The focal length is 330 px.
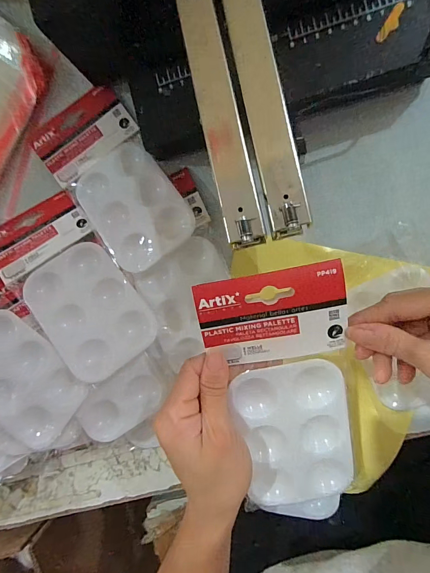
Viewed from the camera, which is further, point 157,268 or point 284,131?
point 157,268

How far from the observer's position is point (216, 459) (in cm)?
20.9

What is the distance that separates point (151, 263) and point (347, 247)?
0.19 meters

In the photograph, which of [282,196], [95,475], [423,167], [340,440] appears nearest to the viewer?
[282,196]

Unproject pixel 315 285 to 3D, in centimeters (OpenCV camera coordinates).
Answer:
(6.6, -0.1, 21.9)

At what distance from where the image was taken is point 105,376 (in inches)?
11.94

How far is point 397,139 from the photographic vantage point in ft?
0.99

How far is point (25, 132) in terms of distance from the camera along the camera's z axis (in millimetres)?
340

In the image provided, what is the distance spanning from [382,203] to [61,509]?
0.48 m

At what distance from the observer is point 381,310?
22.1 centimetres

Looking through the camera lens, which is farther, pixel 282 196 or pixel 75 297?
pixel 75 297

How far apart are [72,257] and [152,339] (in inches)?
4.42

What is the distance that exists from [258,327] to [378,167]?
0.658 feet

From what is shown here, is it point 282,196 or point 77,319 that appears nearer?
point 282,196

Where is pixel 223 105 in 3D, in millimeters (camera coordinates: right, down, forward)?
(6, -120, 220)

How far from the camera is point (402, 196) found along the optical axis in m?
0.30

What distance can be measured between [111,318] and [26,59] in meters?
0.28

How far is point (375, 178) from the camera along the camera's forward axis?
1.008 ft

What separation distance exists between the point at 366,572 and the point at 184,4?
1.470ft

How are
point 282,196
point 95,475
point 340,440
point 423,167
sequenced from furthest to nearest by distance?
point 95,475 > point 423,167 > point 340,440 > point 282,196

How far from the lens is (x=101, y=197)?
0.33 meters

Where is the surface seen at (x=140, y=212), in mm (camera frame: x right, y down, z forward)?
(-72, -72, 320)

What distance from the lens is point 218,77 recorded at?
22.0 centimetres
